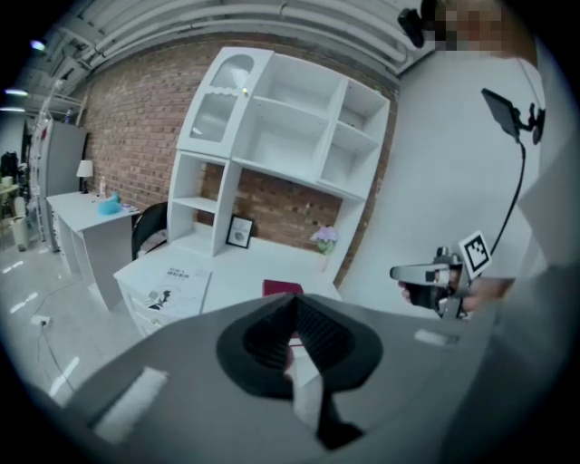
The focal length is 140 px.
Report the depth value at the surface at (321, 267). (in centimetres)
87.3
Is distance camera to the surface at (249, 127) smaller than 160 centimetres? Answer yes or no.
yes
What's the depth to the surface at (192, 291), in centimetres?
40.8
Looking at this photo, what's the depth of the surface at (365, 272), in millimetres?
949
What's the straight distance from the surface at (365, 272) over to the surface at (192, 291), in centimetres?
108.1
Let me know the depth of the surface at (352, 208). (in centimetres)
77.9
